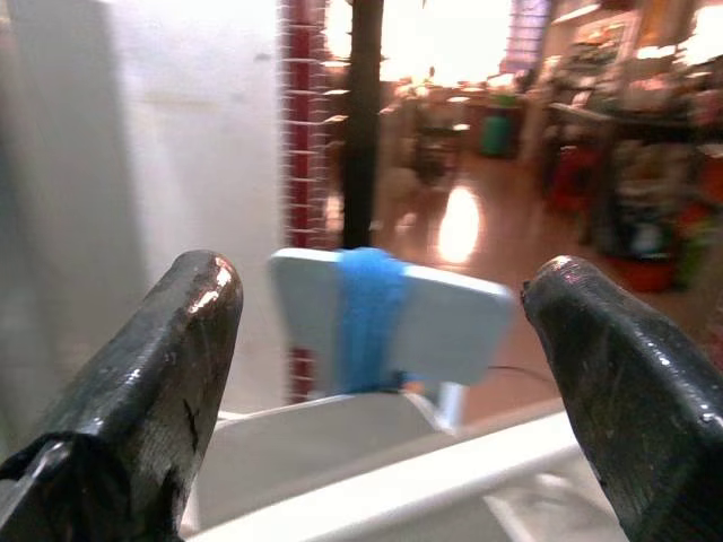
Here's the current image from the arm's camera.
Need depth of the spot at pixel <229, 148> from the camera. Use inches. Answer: about 34.0 inches
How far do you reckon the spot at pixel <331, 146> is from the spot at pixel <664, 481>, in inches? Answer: about 32.6 inches
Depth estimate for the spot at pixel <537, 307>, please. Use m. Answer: about 0.097 meters
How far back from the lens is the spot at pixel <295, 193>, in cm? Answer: about 87.1 centimeters
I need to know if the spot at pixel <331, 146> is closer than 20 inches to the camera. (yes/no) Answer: no
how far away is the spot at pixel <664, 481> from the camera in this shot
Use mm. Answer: about 61 millimeters
